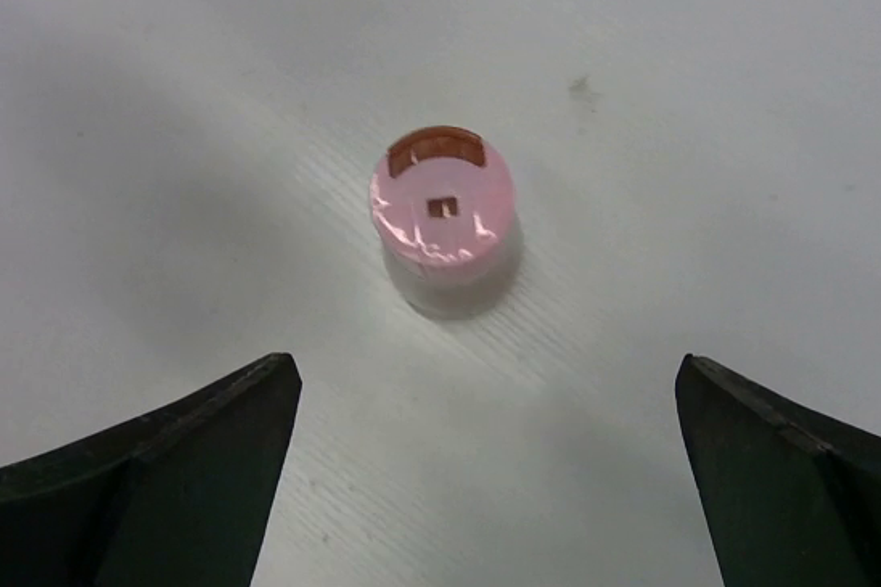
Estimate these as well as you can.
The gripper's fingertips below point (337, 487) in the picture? No
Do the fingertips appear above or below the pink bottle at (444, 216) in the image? Below
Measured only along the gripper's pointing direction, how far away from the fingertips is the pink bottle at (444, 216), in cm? 6.3 cm
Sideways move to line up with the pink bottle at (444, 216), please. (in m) Left by 0.013 m
